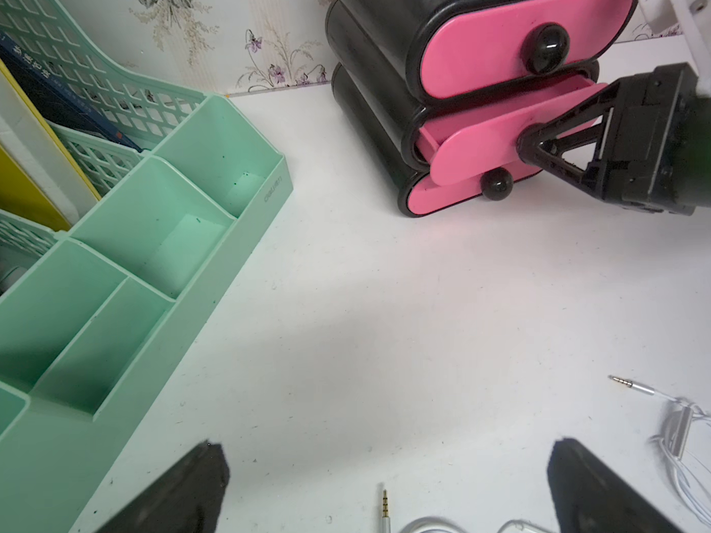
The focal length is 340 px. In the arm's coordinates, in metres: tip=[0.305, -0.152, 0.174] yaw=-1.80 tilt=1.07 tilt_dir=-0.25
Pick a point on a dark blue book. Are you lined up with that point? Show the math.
Dark blue book: at (64, 108)
Spot straight below the gripper: (379, 490)
Offset right in the picture ≈ -0.280 m
Offset up in the picture ≈ 0.263 m
Picture right, in the arm's axes = (cos(yaw), sin(yaw)) = (cos(-1.80), sin(-1.80)) = (-0.227, -0.974)
Picture up, in the arm's axes = (-sin(yaw), cos(yaw)) = (0.974, -0.227)
Move = offset right * picture right + offset up * picture up = -0.280 * (-0.227, -0.974) + 0.263 * (0.974, -0.227) = (0.320, 0.213) m
Target = tip + move = (0.305, -0.152) + (0.320, 0.213) = (0.625, 0.061) m
Length of the move = sqrt(0.320^2 + 0.213^2) = 0.384 m
Lined up (within 0.02 m)? 0.384 >= 0.02, so no
